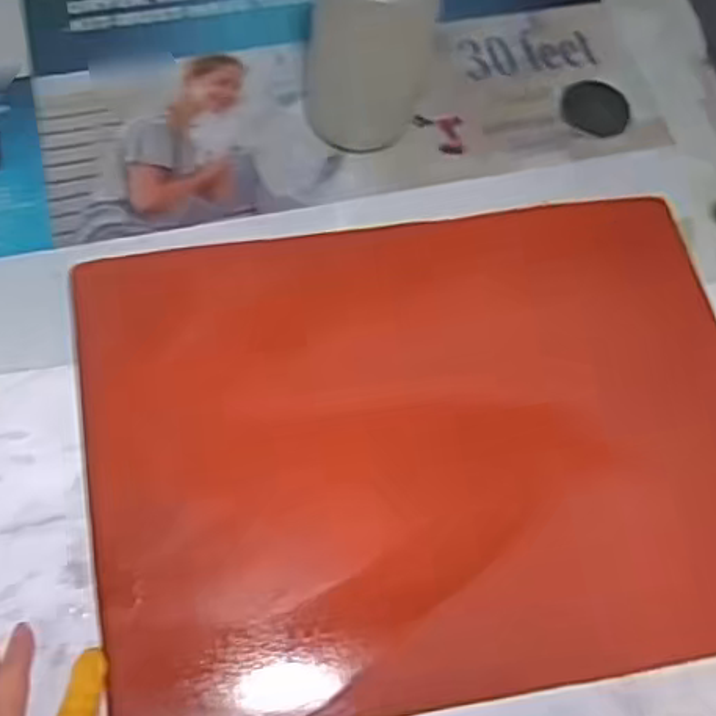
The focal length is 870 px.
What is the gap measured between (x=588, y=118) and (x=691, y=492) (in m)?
0.275

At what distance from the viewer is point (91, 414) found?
0.489 meters

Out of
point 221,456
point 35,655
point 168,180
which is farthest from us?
point 168,180

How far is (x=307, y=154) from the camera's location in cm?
58.4

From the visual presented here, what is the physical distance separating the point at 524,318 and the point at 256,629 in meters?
0.235

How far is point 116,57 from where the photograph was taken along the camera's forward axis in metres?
0.607

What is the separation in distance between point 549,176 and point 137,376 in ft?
0.994

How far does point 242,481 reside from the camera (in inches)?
19.02

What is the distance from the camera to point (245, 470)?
48.5 centimetres

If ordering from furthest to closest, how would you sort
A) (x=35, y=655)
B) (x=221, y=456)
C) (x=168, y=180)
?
(x=168, y=180) > (x=221, y=456) > (x=35, y=655)

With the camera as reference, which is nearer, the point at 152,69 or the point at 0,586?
the point at 0,586

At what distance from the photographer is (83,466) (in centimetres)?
47.8

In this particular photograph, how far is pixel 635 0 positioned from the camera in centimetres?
68.8

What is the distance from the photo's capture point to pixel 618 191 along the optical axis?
1.943 feet

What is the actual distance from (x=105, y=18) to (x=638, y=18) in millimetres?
408

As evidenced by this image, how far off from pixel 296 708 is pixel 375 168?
334mm

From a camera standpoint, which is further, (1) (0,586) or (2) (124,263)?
(2) (124,263)

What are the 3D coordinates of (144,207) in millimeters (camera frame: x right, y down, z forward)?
(-138, -98, 556)

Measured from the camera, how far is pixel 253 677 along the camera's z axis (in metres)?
0.443

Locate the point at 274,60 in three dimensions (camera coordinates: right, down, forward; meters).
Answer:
(-0.061, -0.217, 0.621)

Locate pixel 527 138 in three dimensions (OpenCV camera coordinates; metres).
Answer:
(0.119, -0.155, 0.611)

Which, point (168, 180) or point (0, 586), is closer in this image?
point (0, 586)

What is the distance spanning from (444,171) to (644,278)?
0.481 feet
